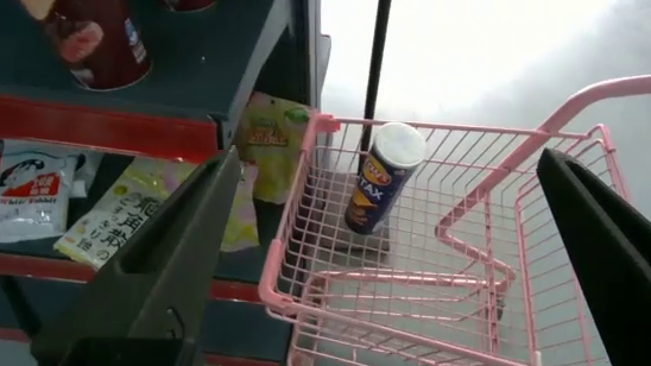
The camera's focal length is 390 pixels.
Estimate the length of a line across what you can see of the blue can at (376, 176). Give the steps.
Physical size ≈ 5.9 cm
Edge pixels: (361, 170), (401, 186)
Size in the image = sqrt((401 - 361)^2 + (186 - 170)^2) = 43 px
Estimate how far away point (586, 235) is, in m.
0.10
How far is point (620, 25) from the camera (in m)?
2.25
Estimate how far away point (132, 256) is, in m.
0.08
